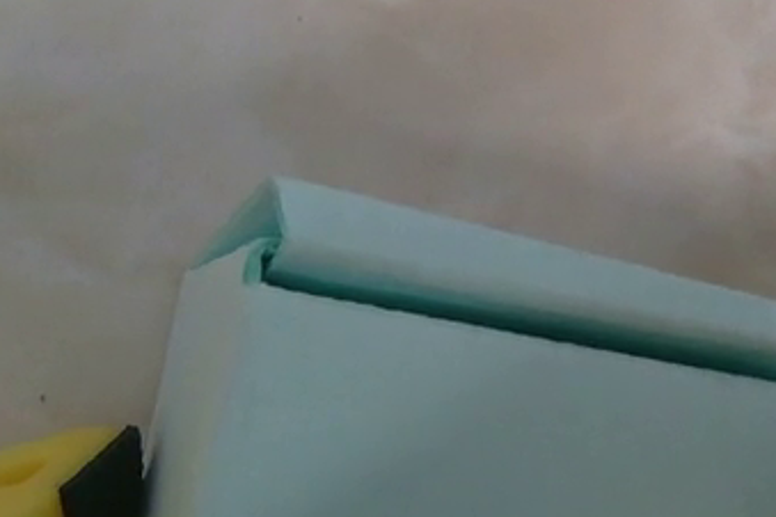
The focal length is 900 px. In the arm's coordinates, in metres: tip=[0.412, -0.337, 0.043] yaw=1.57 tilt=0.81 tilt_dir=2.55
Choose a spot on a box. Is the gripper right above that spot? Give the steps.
Box: pixel (507, 492)
Spot straight below the gripper: (521, 484)
Offset right in the picture: about -0.012 m
Offset up in the picture: about 0.002 m
Picture right, in the arm's axes = (cos(yaw), sin(yaw)) = (cos(1.57), sin(1.57)) = (0.001, 1.000)
Picture up, in the arm's axes = (-sin(yaw), cos(yaw)) = (-1.000, 0.001)
Move = offset right * picture right + offset up * picture up = -0.012 * (0.001, 1.000) + 0.002 * (-1.000, 0.001) = (-0.002, -0.012) m
Goal = tip + move = (0.412, -0.337) + (-0.002, -0.012) = (0.410, -0.349) m
Distance to move = sqrt((-0.002)^2 + (-0.012)^2) = 0.012 m
Lined up (within 0.02 m)? 0.012 < 0.02, so yes
